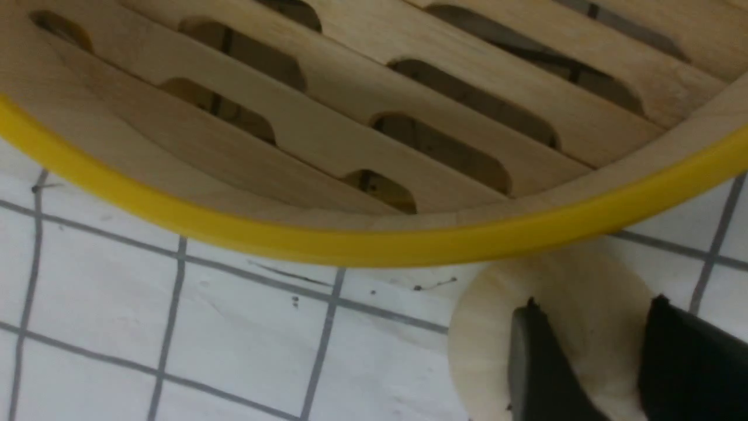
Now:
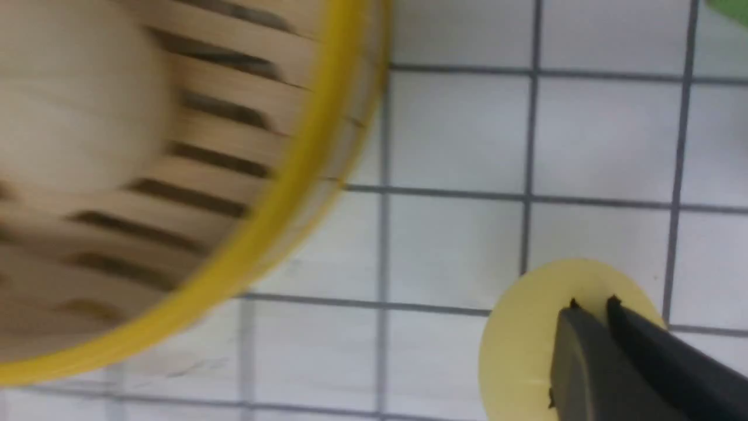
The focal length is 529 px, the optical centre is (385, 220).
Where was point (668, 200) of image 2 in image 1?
out of view
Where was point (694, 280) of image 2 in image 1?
out of view
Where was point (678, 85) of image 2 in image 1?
out of view
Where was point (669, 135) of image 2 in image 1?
out of view
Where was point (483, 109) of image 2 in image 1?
out of view
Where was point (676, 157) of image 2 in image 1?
out of view
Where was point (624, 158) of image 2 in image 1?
out of view
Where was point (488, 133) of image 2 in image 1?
out of view
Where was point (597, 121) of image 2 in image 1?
out of view
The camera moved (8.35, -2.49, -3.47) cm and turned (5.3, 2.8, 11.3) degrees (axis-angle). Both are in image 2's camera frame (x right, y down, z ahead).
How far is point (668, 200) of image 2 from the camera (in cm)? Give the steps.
In image 1: out of view, so can't triangulate
Estimated depth ≈ 17.9 cm
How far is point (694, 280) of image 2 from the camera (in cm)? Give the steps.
In image 1: out of view, so can't triangulate
Estimated depth ≈ 18.2 cm
